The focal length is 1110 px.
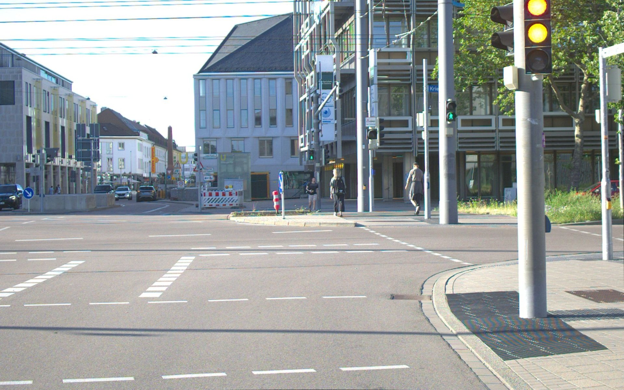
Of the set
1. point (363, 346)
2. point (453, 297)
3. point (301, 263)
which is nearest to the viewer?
point (363, 346)

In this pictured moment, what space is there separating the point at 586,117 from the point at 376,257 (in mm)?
45106

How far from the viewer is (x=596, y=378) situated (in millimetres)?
8115

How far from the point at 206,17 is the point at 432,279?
22828 mm

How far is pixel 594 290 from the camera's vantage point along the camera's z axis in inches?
556

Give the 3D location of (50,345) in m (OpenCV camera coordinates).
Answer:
(-2.28, 1.35, 9.78)

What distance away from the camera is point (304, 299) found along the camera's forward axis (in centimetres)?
1334

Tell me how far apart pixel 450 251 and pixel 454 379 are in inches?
515

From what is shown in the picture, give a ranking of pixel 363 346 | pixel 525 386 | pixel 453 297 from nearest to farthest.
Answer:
pixel 525 386 < pixel 363 346 < pixel 453 297

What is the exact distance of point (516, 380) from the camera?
8.25 m

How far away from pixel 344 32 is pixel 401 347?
58.2 m

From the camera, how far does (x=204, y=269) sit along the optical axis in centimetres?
1790

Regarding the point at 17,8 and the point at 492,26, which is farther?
the point at 492,26

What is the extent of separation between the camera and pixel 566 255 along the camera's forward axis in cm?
2022

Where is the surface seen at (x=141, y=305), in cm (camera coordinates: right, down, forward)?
(-194, 131, 1280)

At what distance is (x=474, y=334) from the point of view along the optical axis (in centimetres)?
1048

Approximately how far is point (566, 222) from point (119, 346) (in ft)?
70.2

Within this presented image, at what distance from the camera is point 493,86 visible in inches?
2660

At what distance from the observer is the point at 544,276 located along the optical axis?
1565 cm

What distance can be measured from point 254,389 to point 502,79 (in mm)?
60032

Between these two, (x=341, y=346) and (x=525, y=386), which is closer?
(x=525, y=386)

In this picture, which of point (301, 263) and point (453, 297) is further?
point (301, 263)

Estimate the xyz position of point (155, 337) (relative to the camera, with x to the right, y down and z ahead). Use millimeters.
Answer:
(-1436, 1354, 10367)
